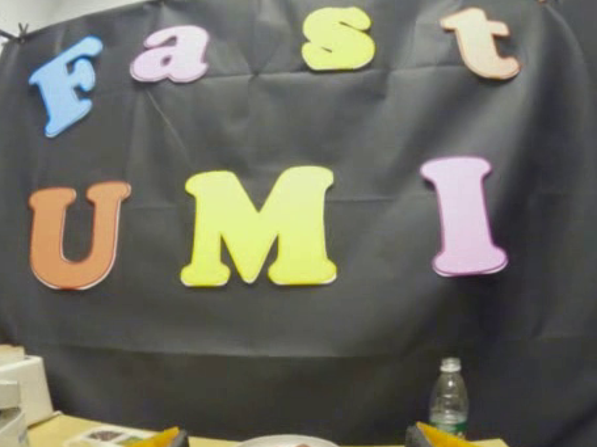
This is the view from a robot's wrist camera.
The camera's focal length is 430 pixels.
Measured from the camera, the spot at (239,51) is 42.3 inches away.
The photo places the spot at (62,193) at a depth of 38.6 inches.
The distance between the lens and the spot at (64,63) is 43.2 inches.
